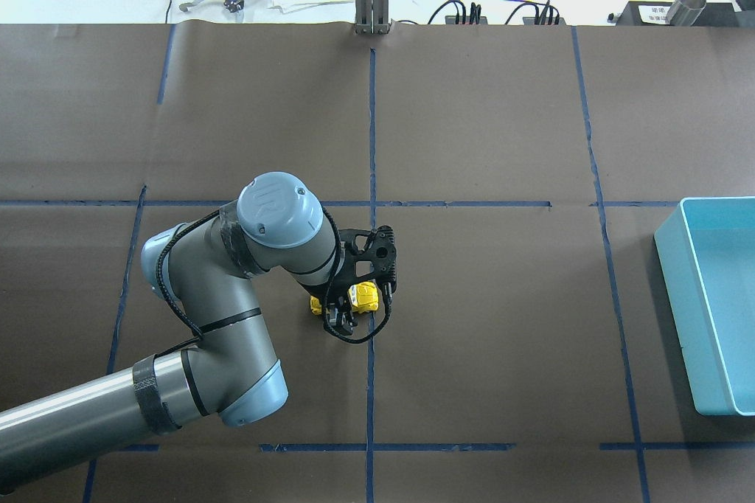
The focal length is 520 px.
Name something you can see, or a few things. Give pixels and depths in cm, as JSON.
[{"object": "aluminium frame post", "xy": [371, 17], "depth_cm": 99.0}]
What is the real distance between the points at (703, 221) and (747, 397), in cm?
28.7
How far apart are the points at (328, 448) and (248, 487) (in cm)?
12.3
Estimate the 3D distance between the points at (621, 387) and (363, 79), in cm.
70.6
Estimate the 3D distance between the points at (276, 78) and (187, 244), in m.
0.567
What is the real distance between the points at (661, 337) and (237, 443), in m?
0.677
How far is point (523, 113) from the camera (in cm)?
97.0
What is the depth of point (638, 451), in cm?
75.9
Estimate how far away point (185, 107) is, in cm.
96.9
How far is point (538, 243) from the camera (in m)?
0.872
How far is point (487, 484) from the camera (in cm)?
73.9
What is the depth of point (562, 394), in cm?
78.8
